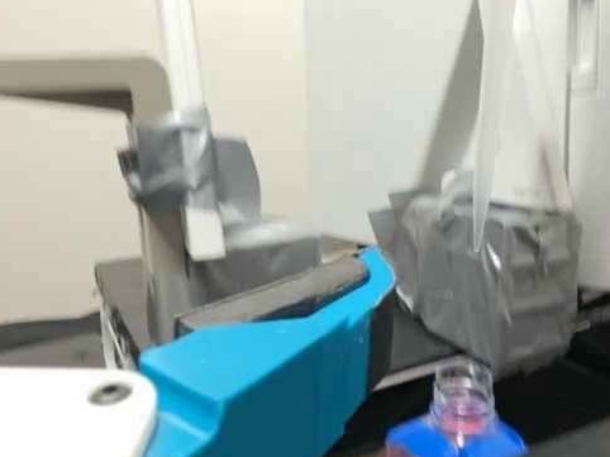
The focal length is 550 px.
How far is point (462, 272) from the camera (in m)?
0.443
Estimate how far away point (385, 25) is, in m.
0.606
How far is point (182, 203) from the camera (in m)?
0.330
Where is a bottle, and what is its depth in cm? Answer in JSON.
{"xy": [454, 443], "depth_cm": 32.3}
